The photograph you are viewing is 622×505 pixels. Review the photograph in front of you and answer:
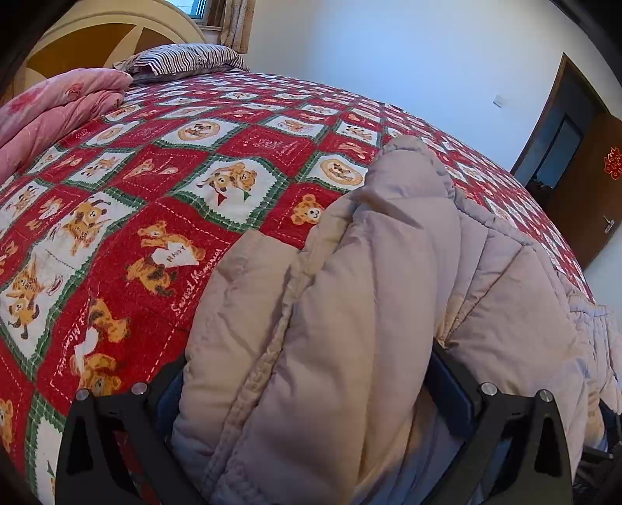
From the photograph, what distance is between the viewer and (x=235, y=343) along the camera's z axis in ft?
0.28

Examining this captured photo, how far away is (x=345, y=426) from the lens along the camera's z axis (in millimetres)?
63

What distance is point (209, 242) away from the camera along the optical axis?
151mm

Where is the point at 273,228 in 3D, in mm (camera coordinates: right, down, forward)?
(-31, -30, 181)

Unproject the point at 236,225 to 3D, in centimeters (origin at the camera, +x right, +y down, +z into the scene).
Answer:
(-5.7, -3.2, 17.0)

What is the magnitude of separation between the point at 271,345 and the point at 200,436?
0.05 meters

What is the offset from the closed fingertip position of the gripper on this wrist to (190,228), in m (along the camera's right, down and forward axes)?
(-0.085, -0.062, 0.019)

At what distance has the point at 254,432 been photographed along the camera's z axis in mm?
64

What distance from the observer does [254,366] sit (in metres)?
0.08

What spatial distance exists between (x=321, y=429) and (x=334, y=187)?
220 mm

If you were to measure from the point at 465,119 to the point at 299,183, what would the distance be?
6.151ft

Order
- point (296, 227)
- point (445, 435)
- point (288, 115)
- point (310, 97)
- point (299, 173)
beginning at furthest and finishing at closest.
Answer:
point (310, 97), point (288, 115), point (299, 173), point (296, 227), point (445, 435)

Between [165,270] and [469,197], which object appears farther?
[469,197]

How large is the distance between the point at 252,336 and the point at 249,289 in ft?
0.07

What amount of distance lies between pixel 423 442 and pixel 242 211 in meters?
0.19

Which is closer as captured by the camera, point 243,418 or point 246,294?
point 243,418

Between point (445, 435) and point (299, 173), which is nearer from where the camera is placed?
point (445, 435)

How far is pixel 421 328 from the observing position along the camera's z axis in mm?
82

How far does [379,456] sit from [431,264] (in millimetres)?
80

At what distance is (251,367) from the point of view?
82mm

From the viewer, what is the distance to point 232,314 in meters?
0.09

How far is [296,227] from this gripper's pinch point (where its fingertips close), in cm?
8.9

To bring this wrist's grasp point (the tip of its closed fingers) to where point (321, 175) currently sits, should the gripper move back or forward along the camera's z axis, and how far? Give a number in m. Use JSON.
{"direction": "forward", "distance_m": 0.114}

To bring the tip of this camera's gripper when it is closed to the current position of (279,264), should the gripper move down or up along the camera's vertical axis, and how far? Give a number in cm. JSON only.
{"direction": "up", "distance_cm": 3.6}

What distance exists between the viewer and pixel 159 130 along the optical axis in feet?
0.79

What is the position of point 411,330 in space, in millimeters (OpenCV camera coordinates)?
(35, 23, 80)

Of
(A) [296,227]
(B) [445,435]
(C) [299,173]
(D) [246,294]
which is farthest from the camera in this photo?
(C) [299,173]
